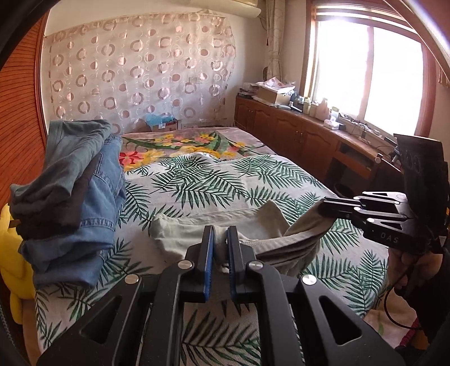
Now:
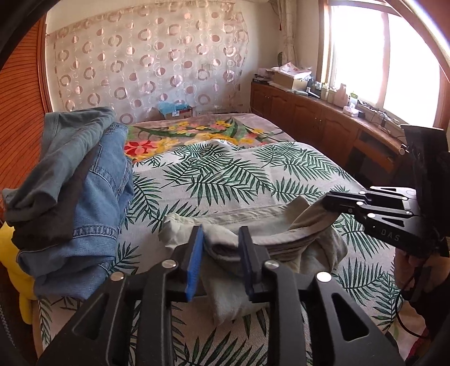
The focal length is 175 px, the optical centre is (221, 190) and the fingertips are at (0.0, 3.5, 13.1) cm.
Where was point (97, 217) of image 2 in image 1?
[100, 211]
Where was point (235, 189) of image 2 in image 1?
[214, 195]
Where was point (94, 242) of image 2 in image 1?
[97, 231]
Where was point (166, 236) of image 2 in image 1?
[155, 230]
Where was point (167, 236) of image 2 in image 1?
[156, 230]
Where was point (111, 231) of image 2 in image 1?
[111, 224]
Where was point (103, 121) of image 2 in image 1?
[104, 133]
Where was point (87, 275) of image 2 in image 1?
[87, 261]
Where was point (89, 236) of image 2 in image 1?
[93, 226]
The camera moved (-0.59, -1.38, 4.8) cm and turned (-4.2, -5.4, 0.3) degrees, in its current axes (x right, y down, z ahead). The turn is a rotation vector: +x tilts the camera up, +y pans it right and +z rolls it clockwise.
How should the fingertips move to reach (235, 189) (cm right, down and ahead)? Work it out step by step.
Same point in image 1: (214, 195)
Lens distortion: small
With the camera's turn undone = (214, 195) rotated by (4.2, 5.4, -0.3) degrees = (231, 182)
Parallax in y = 182 - 189 = -7 px, too small to triangulate
Depth ≈ 31.0 cm
Right of the camera = (x - centre x) * depth / focal length = (235 - 221) * 31.0 / 175 = 2.5 cm
Down from the camera = (y - centre y) * depth / focal length = (189 - 190) * 31.0 / 175 = -0.2 cm
Offset = (right, down, depth) - fingertips = (2.5, -0.2, 31.0) - (0.0, 3.5, 13.1) = (2.5, -3.7, 17.9) cm
Would closing now pinch that exact spot? no
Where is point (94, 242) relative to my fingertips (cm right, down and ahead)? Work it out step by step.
Same point in image 1: (97, 231)
Lens distortion: significant, but it mostly cancels in the depth
With the camera's turn undone = (97, 231) rotated by (4.2, 5.4, -0.3) degrees = (122, 216)
Parallax in x = 122 - 94 = 28 px
Pixels from centre = 122 - 221 = -99 px
Depth = (focal length * move right - pixels from centre * move ahead) / parallax = (175 * (-0.59) - (-99) * 4.8) / 28 = (-103.25 - (-475.2)) / 28 = 371.95 / 28 = 13.3 cm
Right of the camera ≈ -12.5 cm
Down from the camera ≈ 5.1 cm
Offset = (right, down, depth) - fingertips = (-12.5, 5.1, 13.3) - (0.0, 3.5, 13.1) = (-12.5, 1.6, 0.2) cm
Would closing now pinch that exact spot? no
